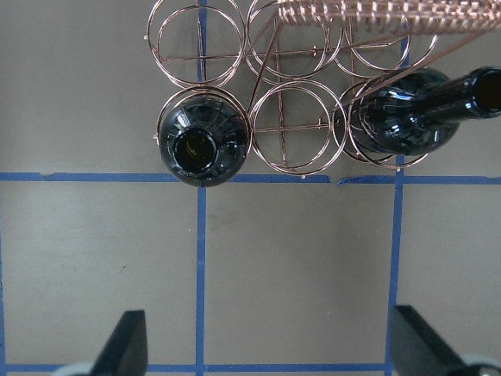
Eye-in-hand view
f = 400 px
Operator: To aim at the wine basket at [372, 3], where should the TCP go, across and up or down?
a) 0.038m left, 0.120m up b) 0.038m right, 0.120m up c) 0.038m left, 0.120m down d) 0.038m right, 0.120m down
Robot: b
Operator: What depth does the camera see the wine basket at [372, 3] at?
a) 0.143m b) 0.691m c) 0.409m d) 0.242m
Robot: a
